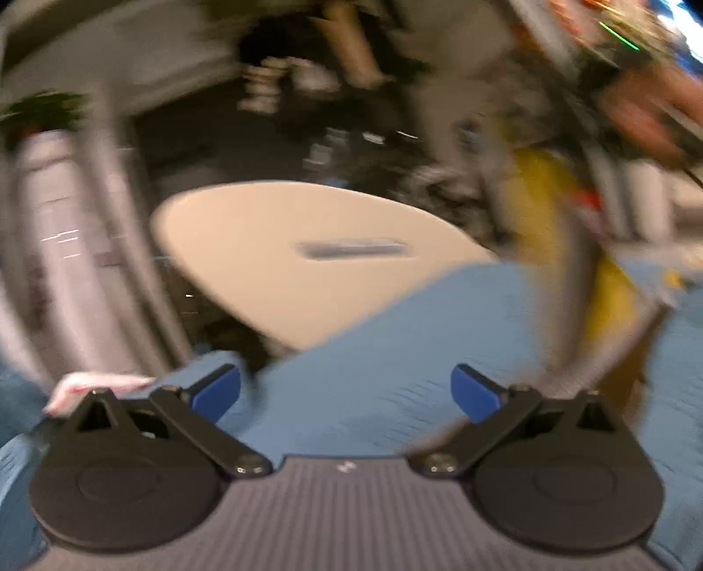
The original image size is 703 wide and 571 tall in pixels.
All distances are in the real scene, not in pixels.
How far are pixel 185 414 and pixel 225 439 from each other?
18mm

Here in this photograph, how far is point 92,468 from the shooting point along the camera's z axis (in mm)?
47

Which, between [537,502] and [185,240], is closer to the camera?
[537,502]

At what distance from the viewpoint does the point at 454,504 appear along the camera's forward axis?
5.0cm

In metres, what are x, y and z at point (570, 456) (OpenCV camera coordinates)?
(0.049, 0.034, 0.054)

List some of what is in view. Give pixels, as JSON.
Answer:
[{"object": "blue cushion", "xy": [396, 352]}]

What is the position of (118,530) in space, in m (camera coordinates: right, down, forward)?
(-0.039, 0.039, 0.035)

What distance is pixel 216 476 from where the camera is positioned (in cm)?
5.5

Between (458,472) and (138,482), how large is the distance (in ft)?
0.21

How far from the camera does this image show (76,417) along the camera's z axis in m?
0.06

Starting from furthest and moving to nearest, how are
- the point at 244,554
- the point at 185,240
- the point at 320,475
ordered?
1. the point at 185,240
2. the point at 320,475
3. the point at 244,554

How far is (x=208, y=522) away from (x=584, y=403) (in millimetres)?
98

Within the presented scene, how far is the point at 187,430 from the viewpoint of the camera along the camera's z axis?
71mm

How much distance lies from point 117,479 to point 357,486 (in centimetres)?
4.9

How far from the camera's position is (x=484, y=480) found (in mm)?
54

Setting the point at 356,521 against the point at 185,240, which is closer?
the point at 356,521

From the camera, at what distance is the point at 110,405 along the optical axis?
0.07 meters

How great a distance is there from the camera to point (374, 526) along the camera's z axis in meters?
0.05
